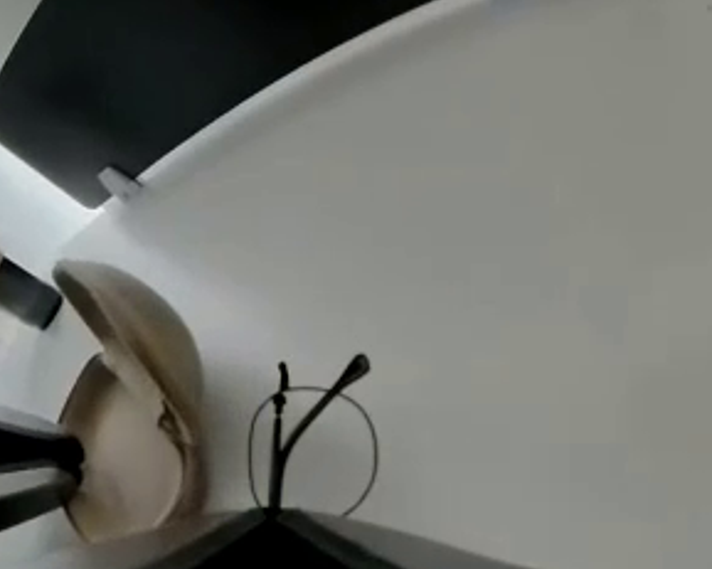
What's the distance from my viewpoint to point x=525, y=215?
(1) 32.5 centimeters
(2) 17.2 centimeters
(2)
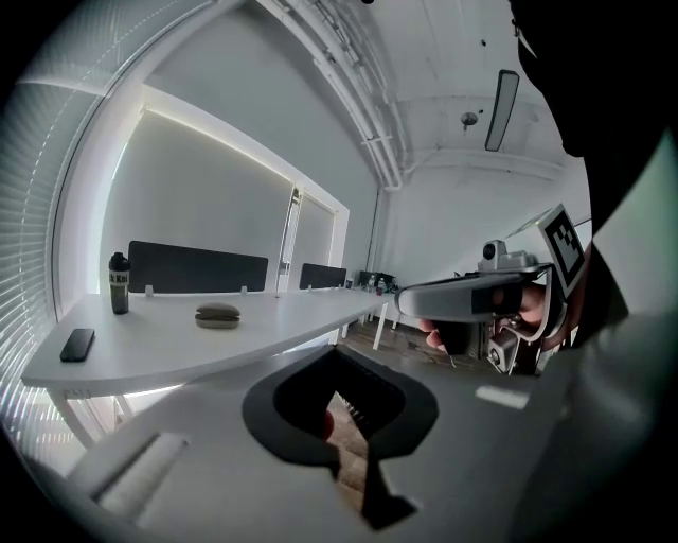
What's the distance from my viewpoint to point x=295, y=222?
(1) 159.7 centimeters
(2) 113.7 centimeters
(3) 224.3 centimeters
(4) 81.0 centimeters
(1)
